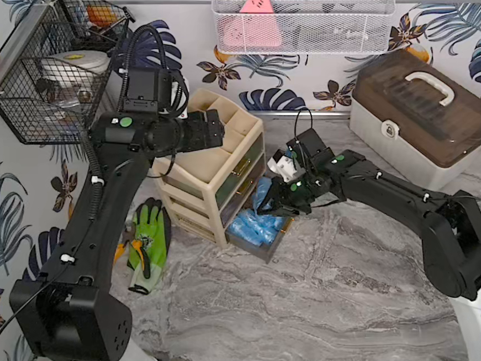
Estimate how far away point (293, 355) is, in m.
0.82
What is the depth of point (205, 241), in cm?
97.2
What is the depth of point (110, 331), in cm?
45.9
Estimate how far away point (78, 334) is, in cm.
43.4
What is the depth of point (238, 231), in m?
0.94
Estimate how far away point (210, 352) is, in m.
0.83
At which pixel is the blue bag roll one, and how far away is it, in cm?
(238, 227), 95.0 cm
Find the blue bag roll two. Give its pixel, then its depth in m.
(265, 234), 0.941 m
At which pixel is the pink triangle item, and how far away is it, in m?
(257, 18), 0.943 m
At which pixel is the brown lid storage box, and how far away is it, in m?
(430, 125), 0.936 m
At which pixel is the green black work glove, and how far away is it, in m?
(152, 233), 0.976 m
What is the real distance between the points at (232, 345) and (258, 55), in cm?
72.7
